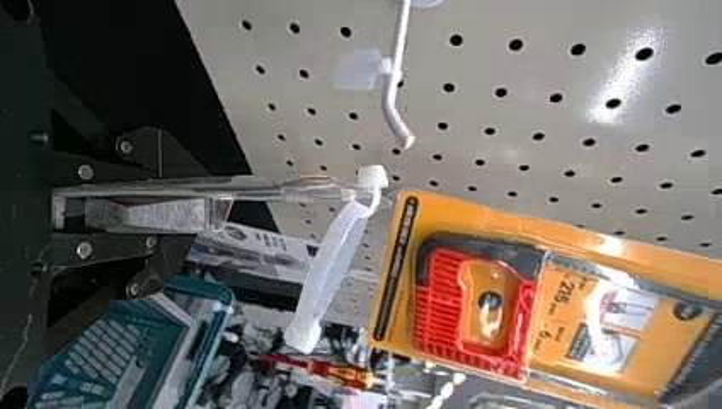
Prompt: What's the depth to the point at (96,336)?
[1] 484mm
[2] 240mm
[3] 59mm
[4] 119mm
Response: 1

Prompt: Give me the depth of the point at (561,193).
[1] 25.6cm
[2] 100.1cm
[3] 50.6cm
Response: 1

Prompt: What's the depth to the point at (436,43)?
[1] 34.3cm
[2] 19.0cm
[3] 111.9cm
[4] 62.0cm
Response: 2

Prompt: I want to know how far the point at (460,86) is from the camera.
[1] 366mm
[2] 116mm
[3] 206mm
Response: 3

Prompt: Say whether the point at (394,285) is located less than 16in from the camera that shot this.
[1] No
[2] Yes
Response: 2

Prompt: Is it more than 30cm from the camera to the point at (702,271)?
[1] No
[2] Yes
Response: 1

